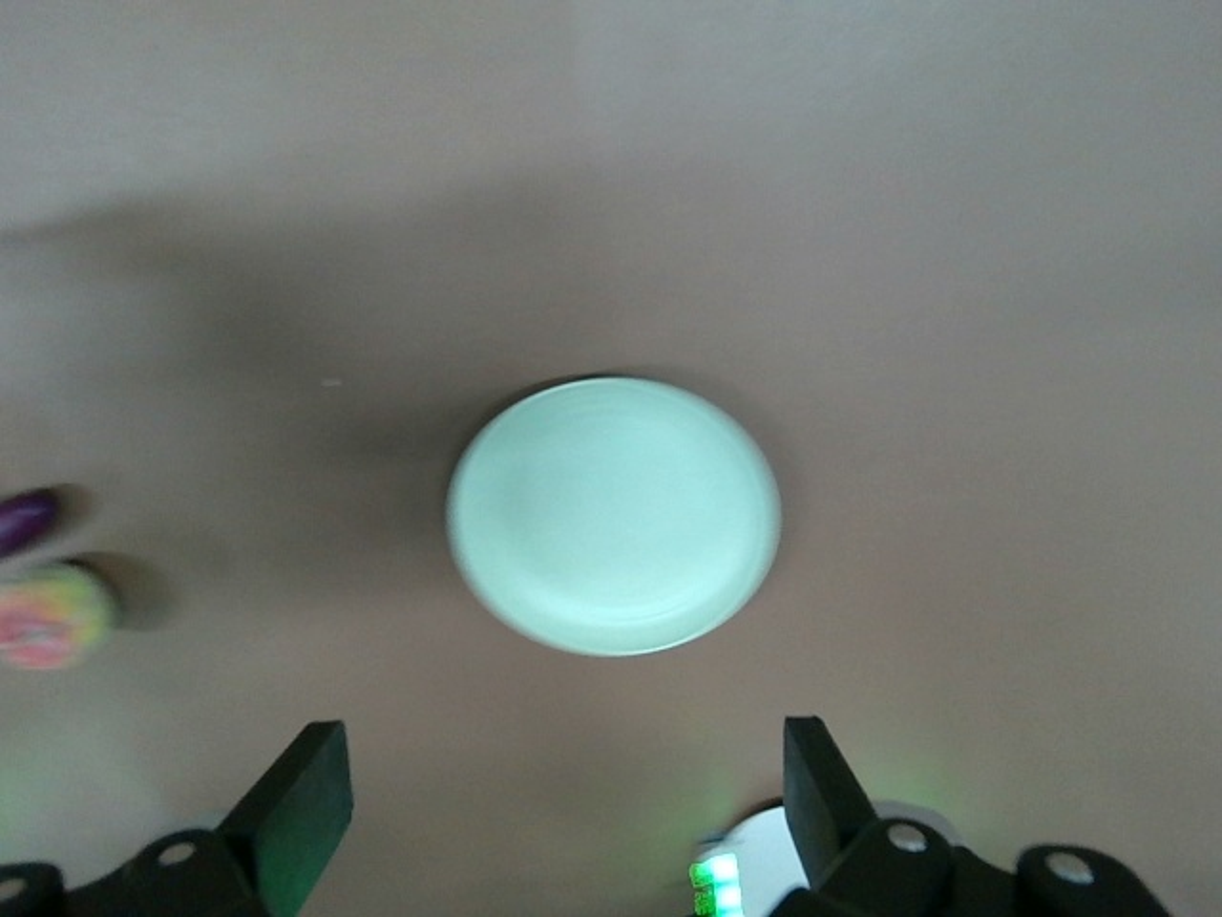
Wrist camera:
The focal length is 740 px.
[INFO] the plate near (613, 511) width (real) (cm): 23
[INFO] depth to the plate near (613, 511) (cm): 53
